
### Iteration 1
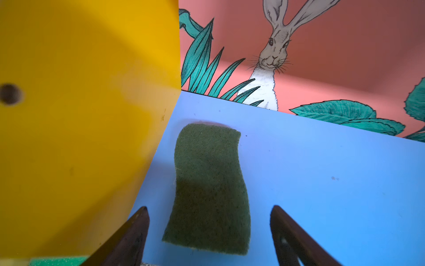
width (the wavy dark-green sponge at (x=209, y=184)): 2.7 inches

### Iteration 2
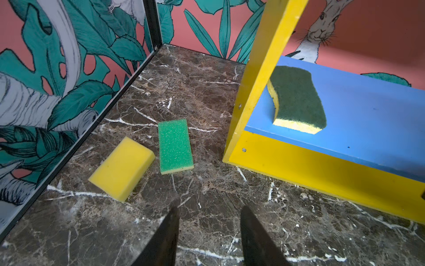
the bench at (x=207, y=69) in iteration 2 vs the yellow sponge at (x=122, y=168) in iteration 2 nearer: the yellow sponge
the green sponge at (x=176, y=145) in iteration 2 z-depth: 13.0 inches
